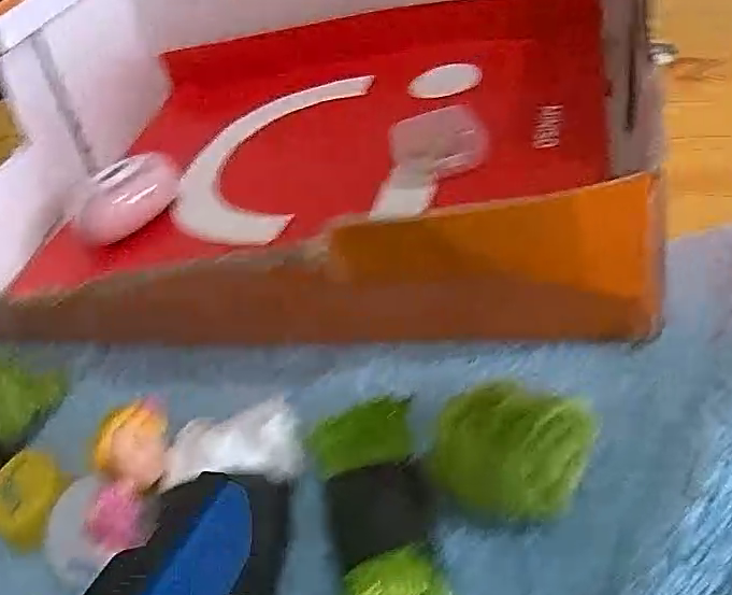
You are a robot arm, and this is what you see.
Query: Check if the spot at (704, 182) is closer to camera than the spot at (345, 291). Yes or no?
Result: No
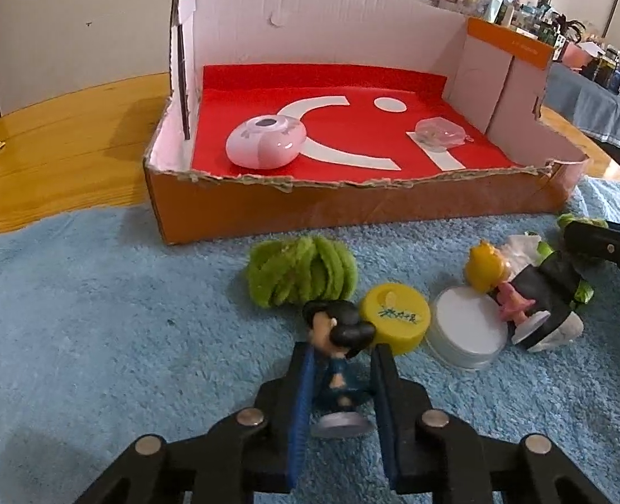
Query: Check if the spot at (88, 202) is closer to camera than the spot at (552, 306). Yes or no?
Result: No
